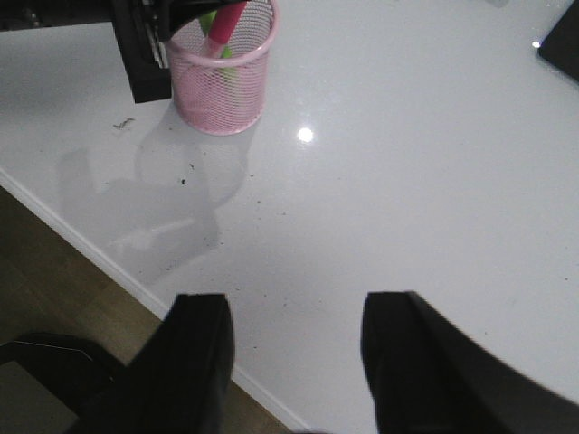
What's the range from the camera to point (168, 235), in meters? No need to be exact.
About 0.36 m.
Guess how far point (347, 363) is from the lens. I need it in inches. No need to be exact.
About 13 in.
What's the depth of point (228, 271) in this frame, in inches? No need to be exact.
About 14 in.
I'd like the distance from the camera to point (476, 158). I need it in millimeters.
About 424 mm.
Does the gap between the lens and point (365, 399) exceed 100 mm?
Yes.
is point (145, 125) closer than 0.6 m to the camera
Yes.
